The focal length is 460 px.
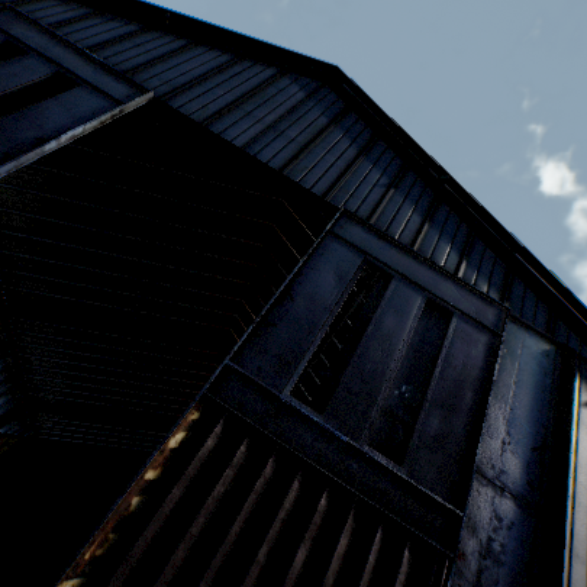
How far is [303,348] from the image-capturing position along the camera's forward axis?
8479 millimetres

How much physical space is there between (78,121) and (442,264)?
916 centimetres

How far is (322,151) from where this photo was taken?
13.1m

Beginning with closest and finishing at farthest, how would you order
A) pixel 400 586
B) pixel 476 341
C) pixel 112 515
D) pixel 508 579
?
1. pixel 112 515
2. pixel 400 586
3. pixel 508 579
4. pixel 476 341

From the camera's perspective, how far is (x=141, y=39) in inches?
538

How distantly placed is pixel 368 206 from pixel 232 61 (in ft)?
22.0

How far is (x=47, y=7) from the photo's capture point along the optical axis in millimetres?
13097

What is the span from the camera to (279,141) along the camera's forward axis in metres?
12.7

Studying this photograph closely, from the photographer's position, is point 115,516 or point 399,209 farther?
point 399,209

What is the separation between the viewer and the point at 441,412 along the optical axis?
28.3 feet

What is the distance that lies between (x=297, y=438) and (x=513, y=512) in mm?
4042

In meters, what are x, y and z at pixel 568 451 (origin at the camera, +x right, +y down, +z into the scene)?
(5.30, 3.06, 9.04)

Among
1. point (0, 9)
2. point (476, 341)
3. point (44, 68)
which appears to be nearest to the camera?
point (476, 341)

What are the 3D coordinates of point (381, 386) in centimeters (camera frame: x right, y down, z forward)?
(162, 172, 853)

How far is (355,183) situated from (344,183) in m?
0.38

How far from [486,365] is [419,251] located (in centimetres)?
334

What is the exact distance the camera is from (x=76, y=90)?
1098 centimetres

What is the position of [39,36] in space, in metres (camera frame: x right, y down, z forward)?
(-6.46, -6.51, 11.84)

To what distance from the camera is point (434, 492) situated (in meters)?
7.55

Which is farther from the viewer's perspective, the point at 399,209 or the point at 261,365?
the point at 399,209

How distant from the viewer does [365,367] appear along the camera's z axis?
28.5 feet

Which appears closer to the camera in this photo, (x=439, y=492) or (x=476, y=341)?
(x=439, y=492)

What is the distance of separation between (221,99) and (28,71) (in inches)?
187
